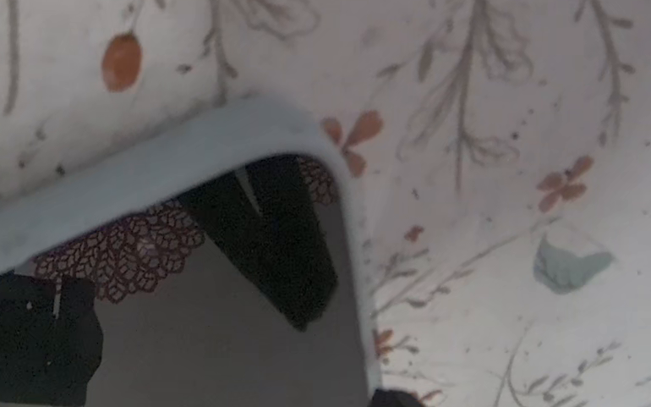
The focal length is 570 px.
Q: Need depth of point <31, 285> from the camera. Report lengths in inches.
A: 2.9
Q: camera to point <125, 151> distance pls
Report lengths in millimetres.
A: 76
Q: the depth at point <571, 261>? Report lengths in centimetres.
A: 15.4
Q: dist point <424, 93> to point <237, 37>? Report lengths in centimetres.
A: 3.6
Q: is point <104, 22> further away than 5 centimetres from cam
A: Yes
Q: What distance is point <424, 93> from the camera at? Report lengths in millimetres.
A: 100
